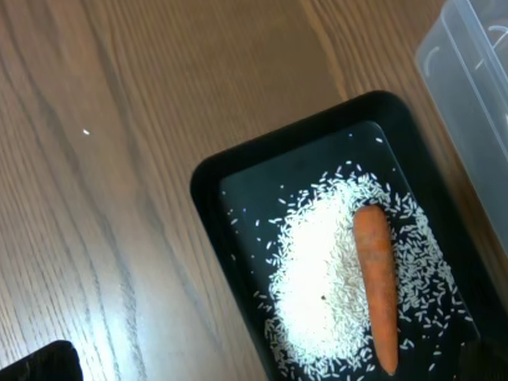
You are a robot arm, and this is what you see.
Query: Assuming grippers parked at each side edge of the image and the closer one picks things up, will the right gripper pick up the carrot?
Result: Yes
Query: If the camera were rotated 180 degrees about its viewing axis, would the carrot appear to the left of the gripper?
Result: Yes
